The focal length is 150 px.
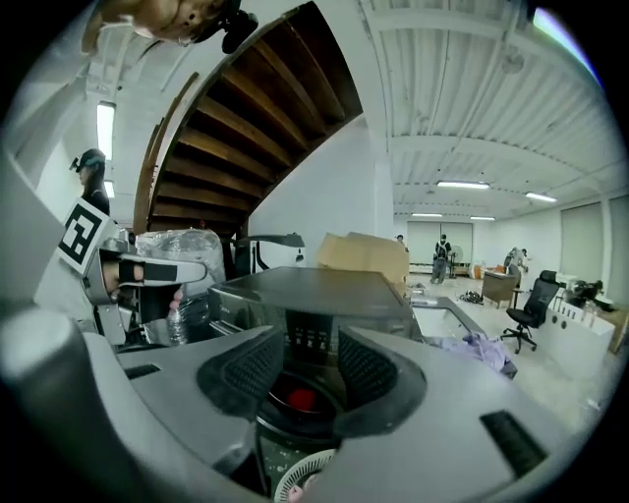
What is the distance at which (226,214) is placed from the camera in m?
1.783

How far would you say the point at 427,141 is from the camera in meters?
1.499

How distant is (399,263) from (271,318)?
0.769m

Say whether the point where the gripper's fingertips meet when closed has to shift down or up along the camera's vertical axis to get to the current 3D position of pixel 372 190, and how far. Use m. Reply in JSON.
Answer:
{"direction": "up", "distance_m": 0.696}

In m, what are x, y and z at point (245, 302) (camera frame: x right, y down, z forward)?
(-0.169, 0.123, 0.346)

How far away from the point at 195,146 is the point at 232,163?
1.263 feet

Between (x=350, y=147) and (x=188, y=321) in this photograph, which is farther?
(x=350, y=147)

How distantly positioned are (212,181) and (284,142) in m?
0.822

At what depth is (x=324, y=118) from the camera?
1273 millimetres

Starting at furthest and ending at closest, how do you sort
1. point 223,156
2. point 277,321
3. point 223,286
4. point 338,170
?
point 338,170
point 223,156
point 223,286
point 277,321

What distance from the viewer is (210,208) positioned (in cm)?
156.9

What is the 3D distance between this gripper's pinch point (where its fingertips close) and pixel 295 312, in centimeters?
20.7

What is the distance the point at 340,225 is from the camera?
5.015 feet

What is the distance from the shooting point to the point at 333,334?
0.273 metres

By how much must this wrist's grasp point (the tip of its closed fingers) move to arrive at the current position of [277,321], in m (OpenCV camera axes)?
(-0.071, 0.101, 0.205)

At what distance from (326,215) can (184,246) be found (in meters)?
1.297

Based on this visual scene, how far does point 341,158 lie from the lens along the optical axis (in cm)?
144.4

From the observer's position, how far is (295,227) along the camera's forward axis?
1.715 m

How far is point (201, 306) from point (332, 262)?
0.843 meters

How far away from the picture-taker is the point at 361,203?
1.439 m

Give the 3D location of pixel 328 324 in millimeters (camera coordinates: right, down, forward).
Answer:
(33, 142, 276)

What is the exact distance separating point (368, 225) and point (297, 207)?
818mm

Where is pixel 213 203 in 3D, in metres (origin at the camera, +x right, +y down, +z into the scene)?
(-1.096, -0.550, 1.434)

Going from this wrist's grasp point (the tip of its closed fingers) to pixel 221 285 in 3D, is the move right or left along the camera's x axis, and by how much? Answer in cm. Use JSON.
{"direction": "left", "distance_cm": 29.7}

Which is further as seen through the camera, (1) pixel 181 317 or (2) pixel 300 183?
(2) pixel 300 183

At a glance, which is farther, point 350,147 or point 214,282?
point 350,147

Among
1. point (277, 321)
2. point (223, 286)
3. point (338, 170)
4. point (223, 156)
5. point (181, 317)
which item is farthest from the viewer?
point (338, 170)
